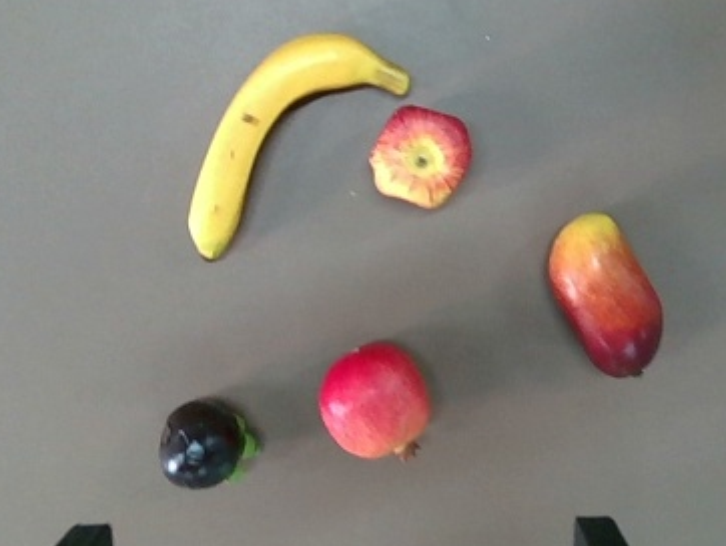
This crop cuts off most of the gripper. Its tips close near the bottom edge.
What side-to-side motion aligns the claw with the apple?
0.023 m right
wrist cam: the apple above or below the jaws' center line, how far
0.090 m up
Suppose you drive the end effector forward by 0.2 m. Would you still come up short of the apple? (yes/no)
yes
